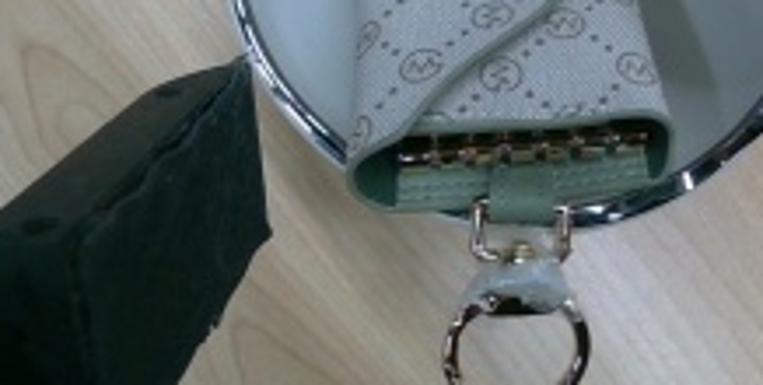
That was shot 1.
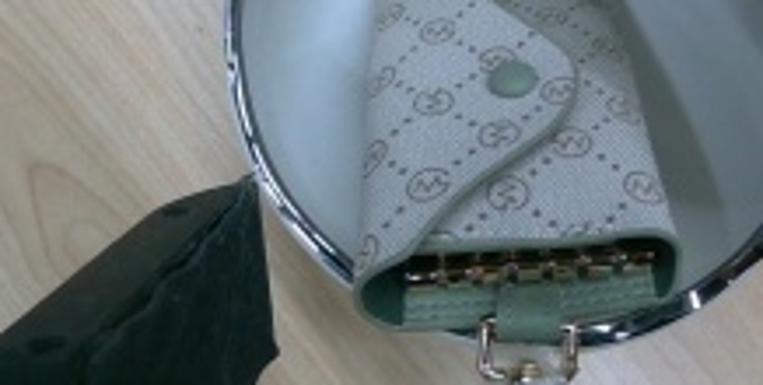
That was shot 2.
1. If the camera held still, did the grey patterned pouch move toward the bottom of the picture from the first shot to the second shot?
yes
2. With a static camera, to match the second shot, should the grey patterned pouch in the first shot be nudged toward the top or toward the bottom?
toward the bottom
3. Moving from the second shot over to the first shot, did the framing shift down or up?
down
